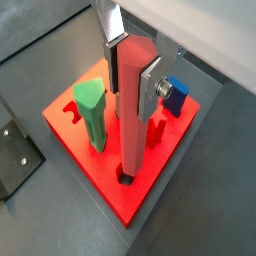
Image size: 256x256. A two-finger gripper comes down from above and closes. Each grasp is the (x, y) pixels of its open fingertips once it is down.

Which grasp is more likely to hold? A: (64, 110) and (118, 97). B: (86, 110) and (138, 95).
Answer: A

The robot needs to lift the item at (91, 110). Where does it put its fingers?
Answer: [[71, 119], [114, 105]]

